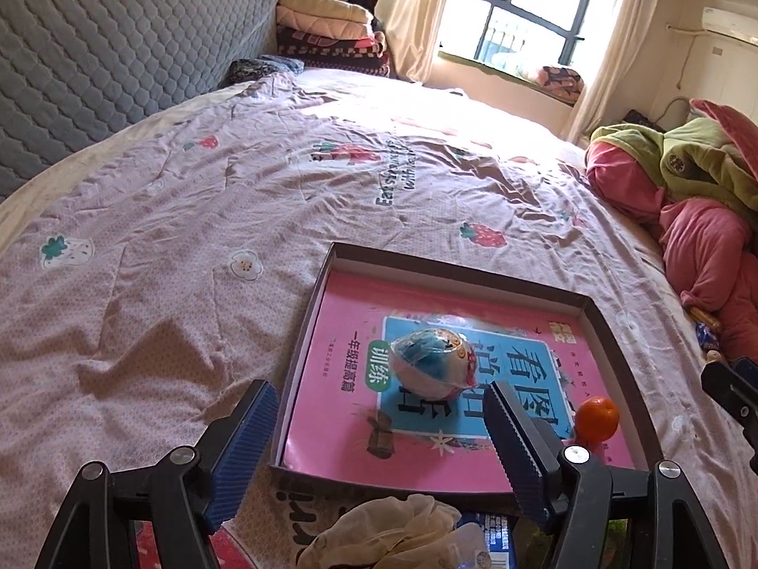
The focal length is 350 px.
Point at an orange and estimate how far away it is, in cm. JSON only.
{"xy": [598, 414], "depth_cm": 22.1}
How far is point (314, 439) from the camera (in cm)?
20.2
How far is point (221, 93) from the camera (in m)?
0.731
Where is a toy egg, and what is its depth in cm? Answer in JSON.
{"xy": [433, 363], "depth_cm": 20.8}
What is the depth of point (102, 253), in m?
0.262
